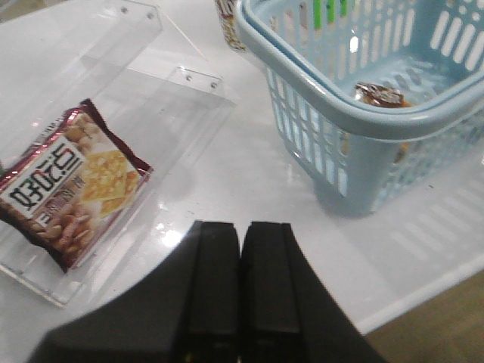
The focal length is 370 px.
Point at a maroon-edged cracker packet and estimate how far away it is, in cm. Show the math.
Position in the image: (72, 183)
Edge pixels: (25, 236), (112, 133)
Apparent size = sqrt((112 - 25)^2 + (236 - 133)^2) = 135 px
Real size ≈ 13.3 cm
Depth = focal length * real size / apparent size = 370 * 13.3 / 135 = 36.5 cm
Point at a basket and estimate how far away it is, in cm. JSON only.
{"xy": [364, 153], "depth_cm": 30.8}
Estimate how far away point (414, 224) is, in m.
0.400
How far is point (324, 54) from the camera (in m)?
0.458
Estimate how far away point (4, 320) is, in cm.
39.0
